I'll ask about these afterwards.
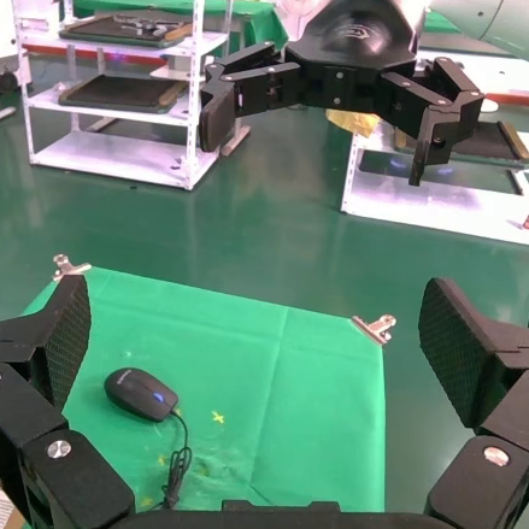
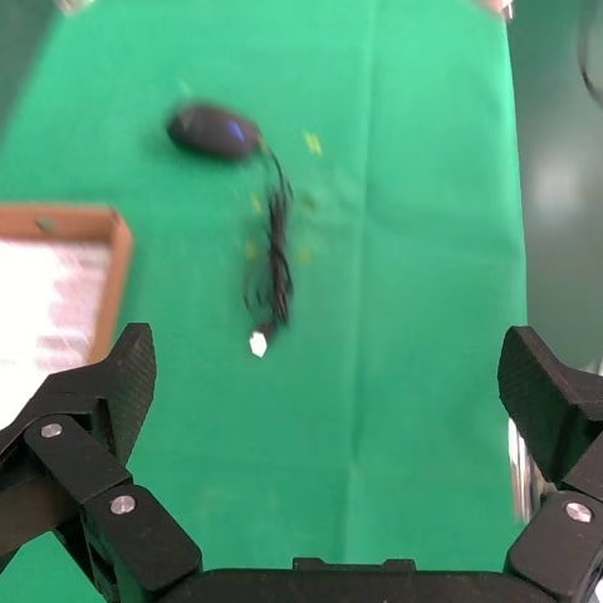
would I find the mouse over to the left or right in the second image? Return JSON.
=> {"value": "left"}
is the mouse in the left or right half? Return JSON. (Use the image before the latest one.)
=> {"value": "left"}
